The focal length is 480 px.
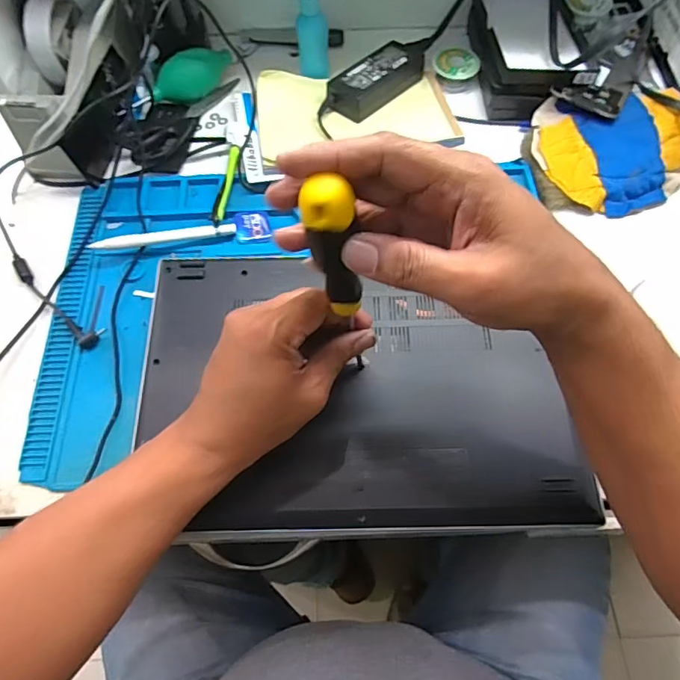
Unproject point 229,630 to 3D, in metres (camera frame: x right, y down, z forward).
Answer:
(-0.112, 0.296, 0.492)

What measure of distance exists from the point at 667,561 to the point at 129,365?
41.7cm

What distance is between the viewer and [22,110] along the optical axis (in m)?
0.475

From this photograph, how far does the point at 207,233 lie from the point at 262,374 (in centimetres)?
23.9

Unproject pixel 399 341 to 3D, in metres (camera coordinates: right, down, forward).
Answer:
(0.051, 0.002, 0.418)

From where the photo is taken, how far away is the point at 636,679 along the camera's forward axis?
36.55 inches

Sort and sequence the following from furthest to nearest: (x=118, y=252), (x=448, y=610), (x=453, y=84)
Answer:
(x=453, y=84), (x=448, y=610), (x=118, y=252)

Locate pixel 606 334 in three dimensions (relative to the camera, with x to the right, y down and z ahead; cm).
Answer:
(13.3, -0.3, 24.1)

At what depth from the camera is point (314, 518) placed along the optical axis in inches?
14.44

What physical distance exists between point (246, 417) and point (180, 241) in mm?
252

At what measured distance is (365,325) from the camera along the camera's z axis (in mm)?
349

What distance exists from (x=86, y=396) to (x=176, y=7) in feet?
1.411

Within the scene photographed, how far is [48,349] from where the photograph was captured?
441 mm

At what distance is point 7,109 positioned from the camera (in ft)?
1.534

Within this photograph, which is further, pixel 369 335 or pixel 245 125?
pixel 245 125

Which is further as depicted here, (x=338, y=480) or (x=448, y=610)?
(x=448, y=610)

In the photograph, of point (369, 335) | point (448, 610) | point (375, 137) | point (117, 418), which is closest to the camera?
point (375, 137)

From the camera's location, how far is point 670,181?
20.34 inches

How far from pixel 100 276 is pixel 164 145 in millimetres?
171

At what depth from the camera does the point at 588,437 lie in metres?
0.285

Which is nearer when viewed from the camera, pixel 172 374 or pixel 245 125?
pixel 172 374

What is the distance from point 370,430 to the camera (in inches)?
15.07

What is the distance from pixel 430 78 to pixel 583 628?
627mm
